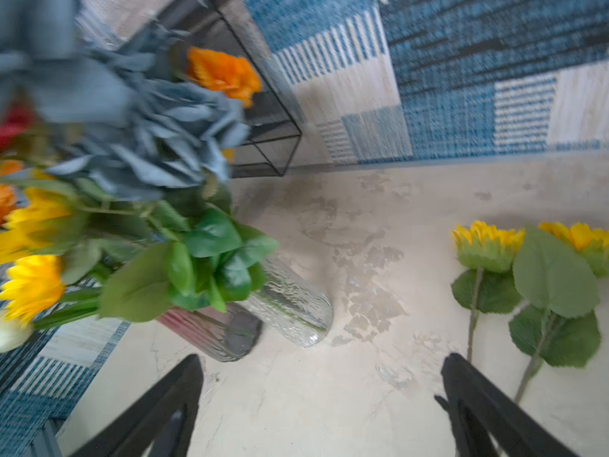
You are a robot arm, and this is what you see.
Estimate the distance from the camera to the spot at column 33, row 247.
About 193 mm
Find the distance between the spot at column 385, row 232 and the camera.
About 441 mm
Please compute the straight-line distance between the spot at column 152, row 225 and the spot at column 370, row 292.
About 300 mm
quick check: the spot at column 312, row 345 or the spot at column 152, row 225 closer to cam?
The spot at column 152, row 225
